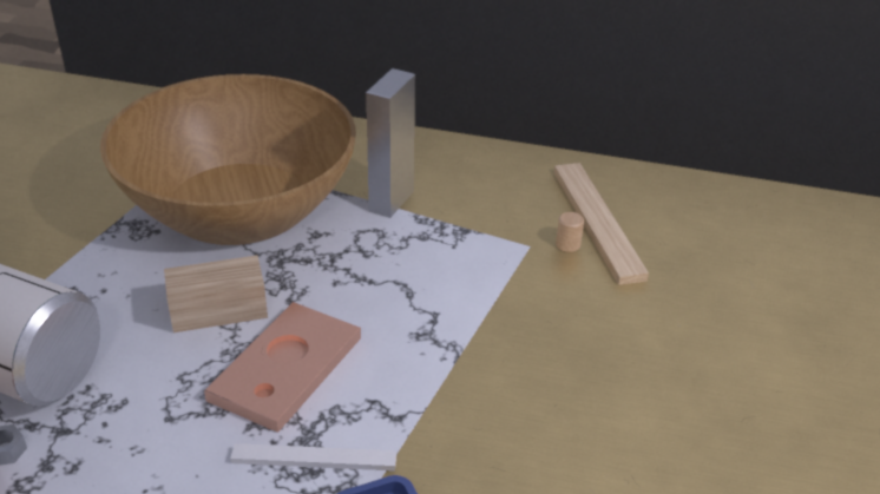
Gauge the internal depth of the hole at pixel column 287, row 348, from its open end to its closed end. 0.4 cm.
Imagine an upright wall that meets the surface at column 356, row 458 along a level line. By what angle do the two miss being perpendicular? 2°.
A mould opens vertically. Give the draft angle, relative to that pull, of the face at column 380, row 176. 0°.
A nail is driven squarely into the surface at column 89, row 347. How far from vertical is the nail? 90°.
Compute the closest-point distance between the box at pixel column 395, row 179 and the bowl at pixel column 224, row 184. 0.9 cm.
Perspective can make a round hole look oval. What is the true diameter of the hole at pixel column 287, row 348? 2.5 cm.
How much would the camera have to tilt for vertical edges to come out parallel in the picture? 37°.
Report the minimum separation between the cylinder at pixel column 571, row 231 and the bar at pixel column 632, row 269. 1.0 cm.
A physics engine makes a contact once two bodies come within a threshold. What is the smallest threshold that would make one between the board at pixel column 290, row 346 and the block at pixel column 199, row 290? 1.1 cm.
